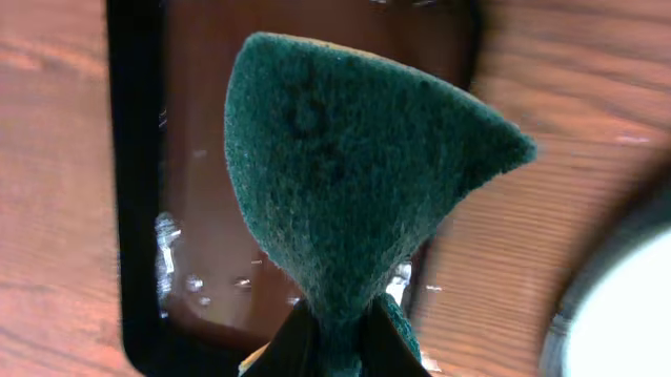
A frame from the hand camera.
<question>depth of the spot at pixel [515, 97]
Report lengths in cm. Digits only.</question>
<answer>18.5</answer>
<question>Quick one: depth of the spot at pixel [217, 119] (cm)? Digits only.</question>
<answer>21.7</answer>
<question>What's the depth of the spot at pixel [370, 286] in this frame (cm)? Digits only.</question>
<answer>7.4</answer>
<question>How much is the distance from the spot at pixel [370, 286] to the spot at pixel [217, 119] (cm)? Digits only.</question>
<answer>17.7</answer>
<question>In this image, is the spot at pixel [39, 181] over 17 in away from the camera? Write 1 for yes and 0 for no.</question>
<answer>0</answer>
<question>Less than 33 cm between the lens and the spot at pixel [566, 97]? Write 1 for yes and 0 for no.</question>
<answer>1</answer>
